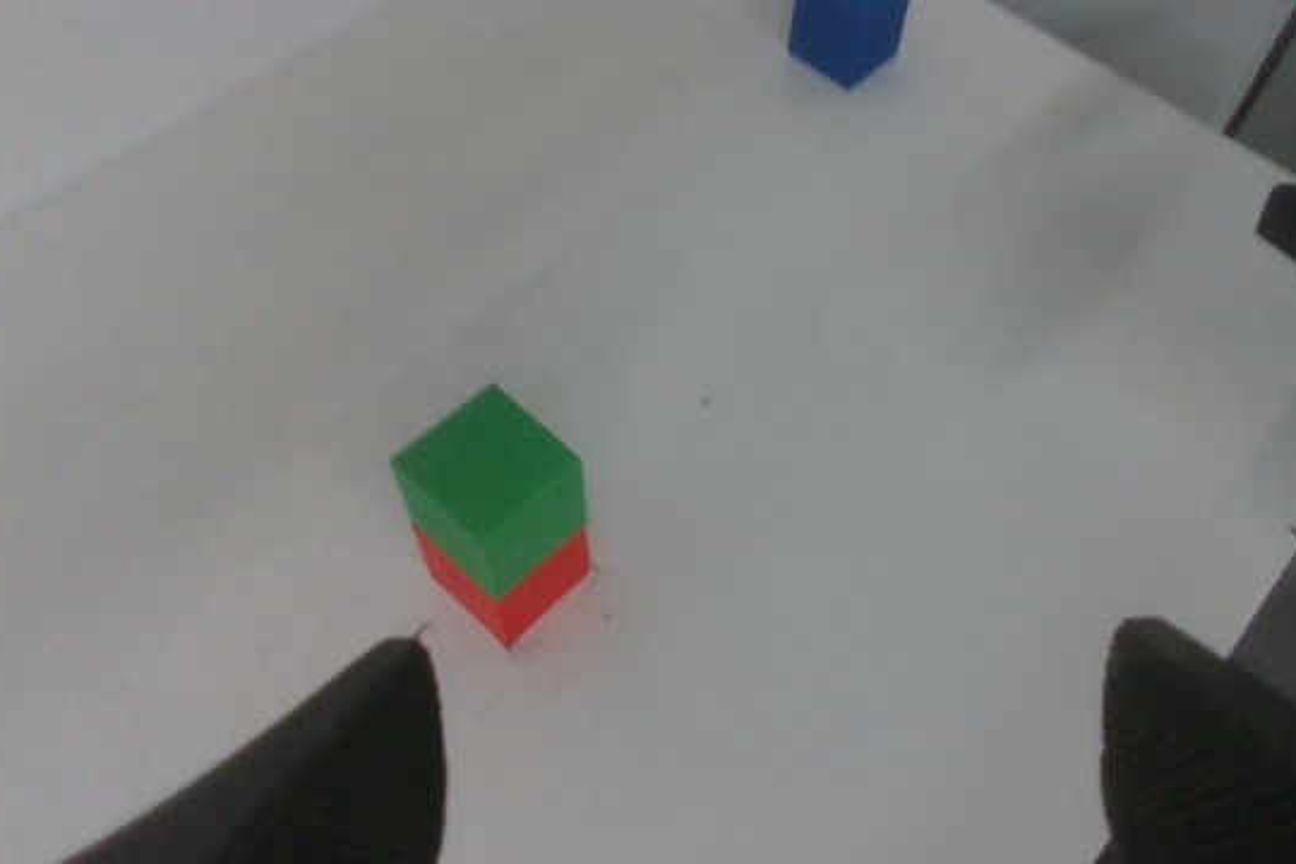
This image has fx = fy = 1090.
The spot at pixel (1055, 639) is 0 inches above the work surface.
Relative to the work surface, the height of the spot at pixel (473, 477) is 4 inches.
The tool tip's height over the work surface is 13 inches.
